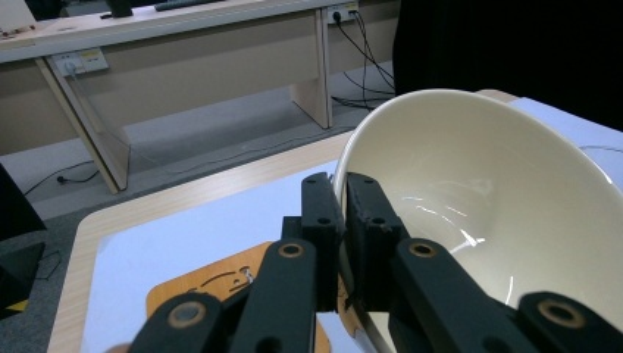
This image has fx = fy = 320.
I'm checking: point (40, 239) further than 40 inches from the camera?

yep

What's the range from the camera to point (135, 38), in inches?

51.3 inches from the camera.

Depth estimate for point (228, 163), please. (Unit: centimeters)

About 176.4 centimeters from the camera.

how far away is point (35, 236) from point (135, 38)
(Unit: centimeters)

Roughly 97.7 centimeters in a straight line.

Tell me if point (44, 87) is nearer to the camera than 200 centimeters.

yep

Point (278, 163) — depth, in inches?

About 20.3 inches from the camera.

